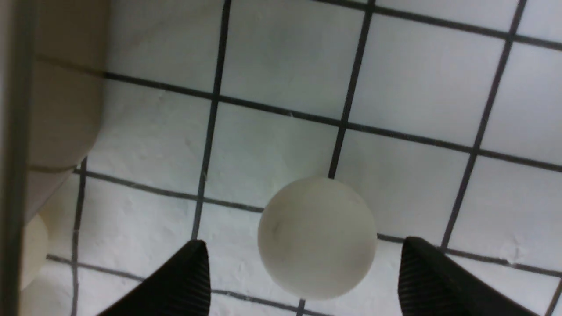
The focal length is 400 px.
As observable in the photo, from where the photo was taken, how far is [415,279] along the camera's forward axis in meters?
0.103

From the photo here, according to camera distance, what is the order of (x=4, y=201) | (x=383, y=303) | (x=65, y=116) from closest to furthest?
(x=4, y=201), (x=65, y=116), (x=383, y=303)

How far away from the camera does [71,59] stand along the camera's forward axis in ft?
0.370

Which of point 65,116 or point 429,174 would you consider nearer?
point 65,116

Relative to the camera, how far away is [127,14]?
144 millimetres

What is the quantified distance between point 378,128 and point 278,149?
0.126 feet

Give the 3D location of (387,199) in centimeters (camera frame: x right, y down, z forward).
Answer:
(3.8, 1.3, 15.3)

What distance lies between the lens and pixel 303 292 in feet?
0.423

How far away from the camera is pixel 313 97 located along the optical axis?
146 mm

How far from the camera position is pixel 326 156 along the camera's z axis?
0.495 ft

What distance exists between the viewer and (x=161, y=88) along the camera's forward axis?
149mm

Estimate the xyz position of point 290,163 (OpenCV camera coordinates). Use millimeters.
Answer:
(0, -1, 152)

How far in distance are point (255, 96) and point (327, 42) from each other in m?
0.032

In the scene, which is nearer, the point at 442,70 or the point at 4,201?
the point at 4,201

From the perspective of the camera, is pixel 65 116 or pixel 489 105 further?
pixel 489 105

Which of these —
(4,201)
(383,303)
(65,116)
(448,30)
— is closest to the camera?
(4,201)

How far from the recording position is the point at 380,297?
0.163 m

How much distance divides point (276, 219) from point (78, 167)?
0.284 feet

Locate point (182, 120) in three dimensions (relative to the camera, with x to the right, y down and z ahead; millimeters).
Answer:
(-40, -17, 151)

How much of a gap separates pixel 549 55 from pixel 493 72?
0.019 m

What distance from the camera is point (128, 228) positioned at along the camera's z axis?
163 millimetres

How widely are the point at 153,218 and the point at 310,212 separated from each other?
0.073 m

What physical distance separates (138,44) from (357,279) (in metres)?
0.113
